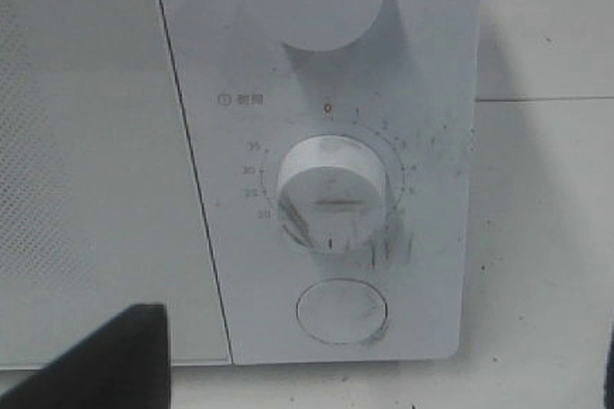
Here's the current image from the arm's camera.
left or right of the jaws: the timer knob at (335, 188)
left

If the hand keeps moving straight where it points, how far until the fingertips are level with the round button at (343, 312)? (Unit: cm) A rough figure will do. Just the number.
14

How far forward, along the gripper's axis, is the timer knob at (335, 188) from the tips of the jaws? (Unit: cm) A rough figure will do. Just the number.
11

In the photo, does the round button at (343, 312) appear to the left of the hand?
Yes

